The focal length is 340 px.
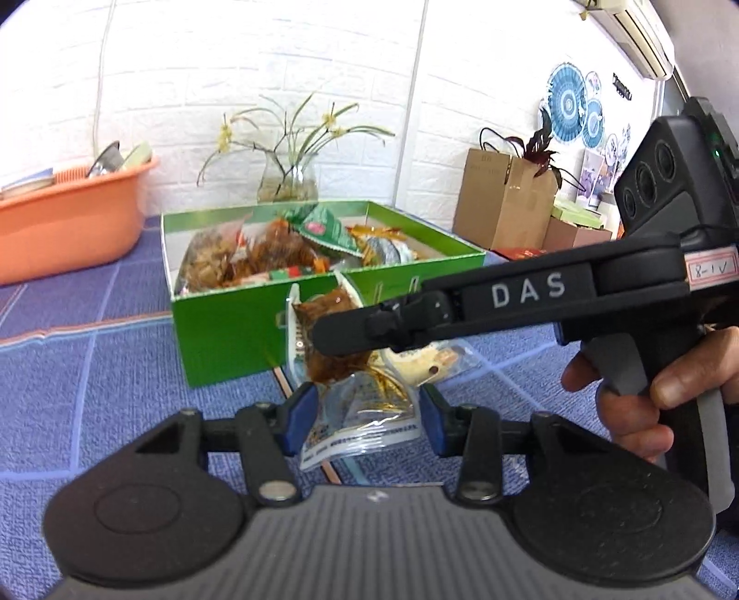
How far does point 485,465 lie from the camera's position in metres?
0.068

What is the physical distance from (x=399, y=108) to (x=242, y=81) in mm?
353

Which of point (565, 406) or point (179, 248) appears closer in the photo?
point (565, 406)

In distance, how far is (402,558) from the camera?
43 mm

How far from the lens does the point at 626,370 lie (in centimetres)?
11.3

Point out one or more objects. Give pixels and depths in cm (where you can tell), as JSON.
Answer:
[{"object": "plant", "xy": [289, 183], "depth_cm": 54.6}, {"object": "cream cake packet", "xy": [425, 360], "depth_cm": 24.9}, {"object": "orange basin", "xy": [65, 217]}, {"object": "green box", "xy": [222, 333], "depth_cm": 19.7}]

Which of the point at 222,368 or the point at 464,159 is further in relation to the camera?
the point at 464,159

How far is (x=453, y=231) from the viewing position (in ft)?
3.084

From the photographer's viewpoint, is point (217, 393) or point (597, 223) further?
point (597, 223)

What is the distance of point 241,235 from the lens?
0.804ft

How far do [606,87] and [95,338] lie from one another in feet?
5.716

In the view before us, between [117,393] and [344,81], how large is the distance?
2.220 feet

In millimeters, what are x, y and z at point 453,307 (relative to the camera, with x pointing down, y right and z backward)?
(0, 22, -105)

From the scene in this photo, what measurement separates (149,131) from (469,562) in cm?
69.0

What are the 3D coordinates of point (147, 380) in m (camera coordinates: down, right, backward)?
(0.051, -0.164, -0.198)

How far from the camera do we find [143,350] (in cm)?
22.2

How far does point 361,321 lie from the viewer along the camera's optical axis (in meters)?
0.125

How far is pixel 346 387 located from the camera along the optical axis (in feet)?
0.517
